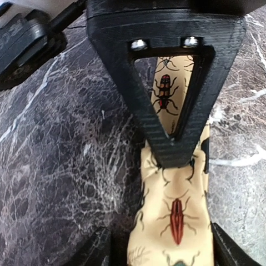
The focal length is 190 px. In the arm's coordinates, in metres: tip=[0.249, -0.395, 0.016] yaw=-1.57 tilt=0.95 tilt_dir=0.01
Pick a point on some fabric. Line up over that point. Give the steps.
Fabric: pixel (175, 221)
Spot straight below the gripper: (158, 234)
Error right in the image ≈ 0.008 m
Error up in the image ≈ 0.005 m
Image right, in the arm's axes = (cos(yaw), sin(yaw)) = (cos(-1.57), sin(-1.57)) = (0.001, -1.000)
Image up, in the arm's axes = (-sin(yaw), cos(yaw)) = (1.000, 0.001)
Move = error right * image right + error up * image up = 0.008 * (0.001, -1.000) + 0.005 * (1.000, 0.001) = (0.005, -0.008) m
Target = tip + move = (0.249, -0.395) + (0.005, -0.008) = (0.254, -0.403) m
Length of the move = sqrt(0.005^2 + (-0.008)^2) = 0.009 m
Lined up to begin with (within 0.02 m)? 0.009 < 0.02, so yes
